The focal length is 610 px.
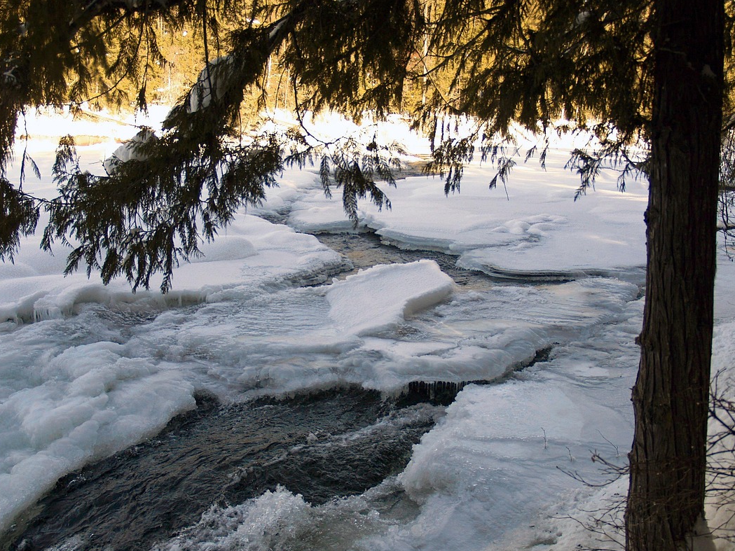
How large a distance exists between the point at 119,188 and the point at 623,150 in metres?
2.94

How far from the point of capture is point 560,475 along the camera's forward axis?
4863 millimetres

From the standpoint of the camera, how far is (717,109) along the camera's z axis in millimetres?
2767

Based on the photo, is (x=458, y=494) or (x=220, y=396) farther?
(x=220, y=396)

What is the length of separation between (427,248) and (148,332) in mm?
6172

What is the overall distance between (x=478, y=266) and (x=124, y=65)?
24.8 ft

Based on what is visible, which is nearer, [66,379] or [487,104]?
[487,104]

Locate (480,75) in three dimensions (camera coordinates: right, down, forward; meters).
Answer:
(0.70, -1.24, 3.87)

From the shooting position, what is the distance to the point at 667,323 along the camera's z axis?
285 centimetres

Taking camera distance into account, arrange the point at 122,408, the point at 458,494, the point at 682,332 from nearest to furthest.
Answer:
the point at 682,332
the point at 458,494
the point at 122,408

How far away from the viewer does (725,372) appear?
19.3 feet

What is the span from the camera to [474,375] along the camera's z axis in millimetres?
6563

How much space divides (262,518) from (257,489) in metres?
0.40

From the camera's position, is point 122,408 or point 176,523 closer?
point 176,523

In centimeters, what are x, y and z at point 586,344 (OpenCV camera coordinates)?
(260, 83, 739)

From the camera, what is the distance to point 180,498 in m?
4.53

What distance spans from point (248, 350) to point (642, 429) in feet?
15.4

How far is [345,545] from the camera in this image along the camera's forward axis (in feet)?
13.4

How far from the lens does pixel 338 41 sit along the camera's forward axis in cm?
394

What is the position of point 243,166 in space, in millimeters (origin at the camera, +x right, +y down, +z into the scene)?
(-833, -726, 4073)

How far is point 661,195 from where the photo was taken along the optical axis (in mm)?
2827

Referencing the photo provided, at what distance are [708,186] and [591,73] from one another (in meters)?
1.08

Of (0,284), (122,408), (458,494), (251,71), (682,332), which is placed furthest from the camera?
(0,284)
